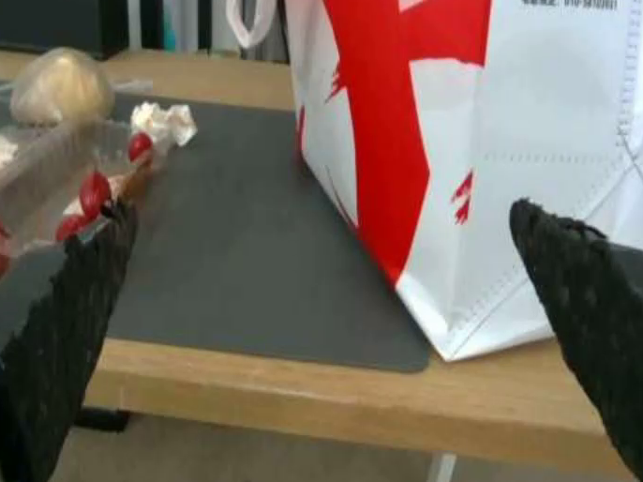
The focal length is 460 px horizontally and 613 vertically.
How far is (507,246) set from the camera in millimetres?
274

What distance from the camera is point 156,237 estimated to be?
1.211 ft

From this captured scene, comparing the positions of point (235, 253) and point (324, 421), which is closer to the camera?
point (324, 421)

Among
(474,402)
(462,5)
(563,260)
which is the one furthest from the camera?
(474,402)

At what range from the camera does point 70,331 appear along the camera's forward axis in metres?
0.10

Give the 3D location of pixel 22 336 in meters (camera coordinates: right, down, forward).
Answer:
(-0.053, 0.013, 0.078)

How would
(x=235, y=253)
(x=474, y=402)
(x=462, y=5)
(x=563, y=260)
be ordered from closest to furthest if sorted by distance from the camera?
(x=563, y=260) < (x=462, y=5) < (x=474, y=402) < (x=235, y=253)

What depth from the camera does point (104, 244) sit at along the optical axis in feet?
0.36

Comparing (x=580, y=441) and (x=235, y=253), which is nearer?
(x=580, y=441)

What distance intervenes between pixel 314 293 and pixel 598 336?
0.818 ft

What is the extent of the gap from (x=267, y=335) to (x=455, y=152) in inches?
5.69

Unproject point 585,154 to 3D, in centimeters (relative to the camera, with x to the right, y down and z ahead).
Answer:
(14.9, -3.7, 26.8)

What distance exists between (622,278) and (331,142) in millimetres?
247

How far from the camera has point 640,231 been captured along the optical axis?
0.30 metres

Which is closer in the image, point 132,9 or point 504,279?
point 504,279

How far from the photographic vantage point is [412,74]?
253mm

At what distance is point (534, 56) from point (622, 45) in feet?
0.17

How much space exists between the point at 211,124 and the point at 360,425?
0.39 meters

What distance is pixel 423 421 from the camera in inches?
10.77

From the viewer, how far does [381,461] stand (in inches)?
48.13

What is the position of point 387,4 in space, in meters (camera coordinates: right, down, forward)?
(0.036, -0.098, 0.251)

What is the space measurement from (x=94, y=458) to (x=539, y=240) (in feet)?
3.98

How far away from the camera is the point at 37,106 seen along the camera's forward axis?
45.5 cm
